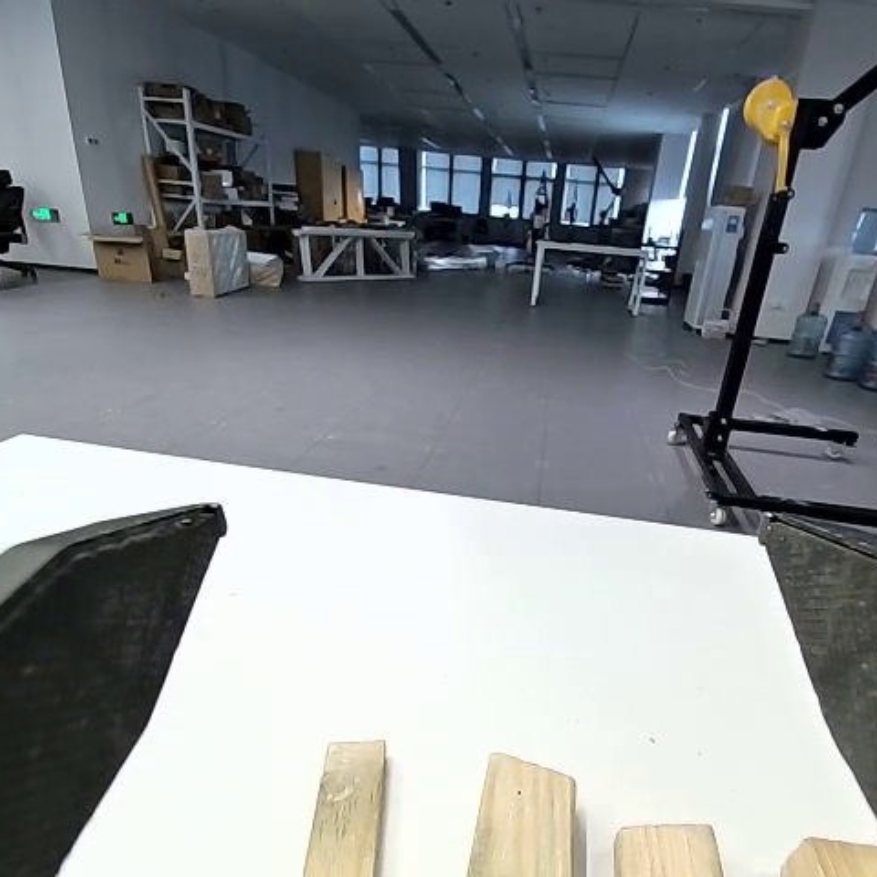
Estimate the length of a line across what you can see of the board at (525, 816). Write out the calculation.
Physical size ≈ 3.5 cm
Edges: (479, 815), (572, 818)
Size in pixels = sqrt((572 - 479)^2 + (818 - 815)^2) = 93 px
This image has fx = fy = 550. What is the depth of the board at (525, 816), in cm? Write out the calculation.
Distance from the camera = focal length * physical size / size in pixels = 550 * 3.5 / 93 = 20.7 cm
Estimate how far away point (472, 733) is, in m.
0.263
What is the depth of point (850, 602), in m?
0.072
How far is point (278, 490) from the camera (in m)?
0.454
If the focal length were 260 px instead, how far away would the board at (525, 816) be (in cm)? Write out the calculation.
Distance from the camera = focal length * physical size / size in pixels = 260 * 3.5 / 93 = 9.8 cm
